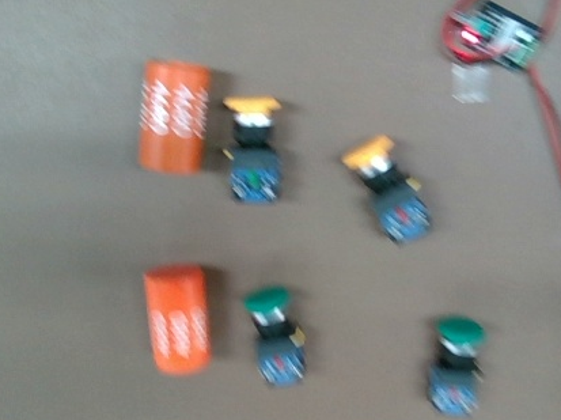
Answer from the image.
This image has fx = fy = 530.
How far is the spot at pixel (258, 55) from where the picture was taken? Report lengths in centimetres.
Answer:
About 42 centimetres
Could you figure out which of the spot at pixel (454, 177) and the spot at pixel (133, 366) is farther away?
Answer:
The spot at pixel (133, 366)
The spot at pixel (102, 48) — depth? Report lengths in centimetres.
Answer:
About 44 centimetres
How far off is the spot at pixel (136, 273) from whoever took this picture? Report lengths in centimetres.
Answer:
About 47 centimetres
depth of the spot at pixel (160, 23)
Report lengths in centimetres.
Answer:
About 42 centimetres
